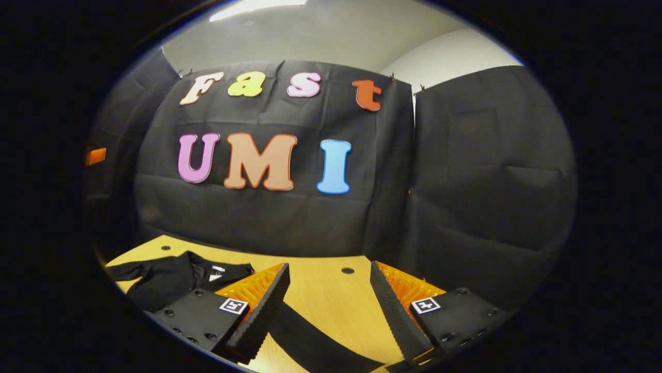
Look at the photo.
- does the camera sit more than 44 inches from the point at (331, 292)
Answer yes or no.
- no
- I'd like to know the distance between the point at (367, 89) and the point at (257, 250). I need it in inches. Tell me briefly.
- Roughly 50.0 inches in a straight line.
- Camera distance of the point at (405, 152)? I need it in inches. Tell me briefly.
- Looks like 37.2 inches.
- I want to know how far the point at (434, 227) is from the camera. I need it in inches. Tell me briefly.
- Depth: 31.4 inches.
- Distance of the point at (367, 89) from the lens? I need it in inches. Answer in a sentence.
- It's roughly 33.3 inches from the lens.
